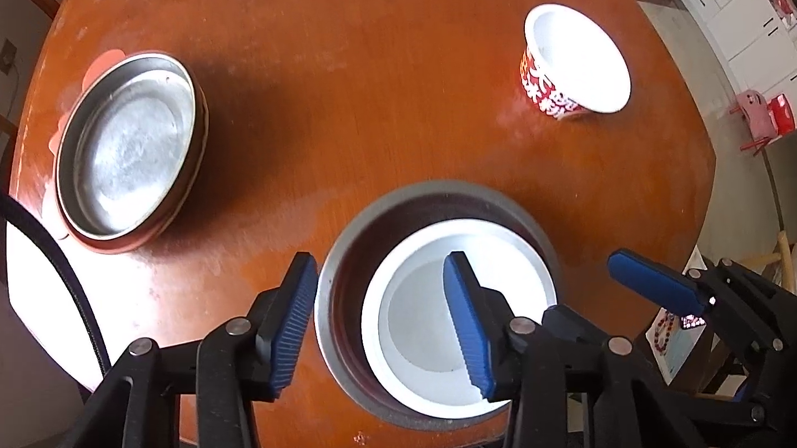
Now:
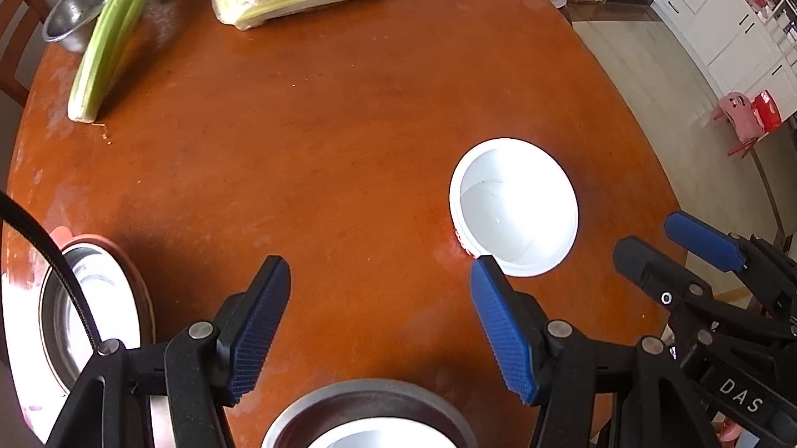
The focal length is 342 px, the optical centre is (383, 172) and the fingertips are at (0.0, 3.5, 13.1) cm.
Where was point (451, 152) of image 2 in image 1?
[511, 21]
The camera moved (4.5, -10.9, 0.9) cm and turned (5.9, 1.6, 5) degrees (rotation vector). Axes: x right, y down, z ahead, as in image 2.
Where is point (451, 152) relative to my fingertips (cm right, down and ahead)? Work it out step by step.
Same point in image 1: (511, 21)
Lens distortion: too large to triangulate
Estimated depth ≈ 31.1 cm
Right of the camera = (x - centre x) · depth / focal length = (451 - 383) · 31.1 / 342 = 6.2 cm
Down from the camera = (y - centre y) · depth / focal length = (152 - 172) · 31.1 / 342 = -1.8 cm
From the fingertips = (right, down, depth) - fingertips = (6.2, -1.8, 31.1) - (0.0, 3.5, 13.1) = (6.2, -5.3, 18.0) cm
Would closing now pinch that exact spot? no
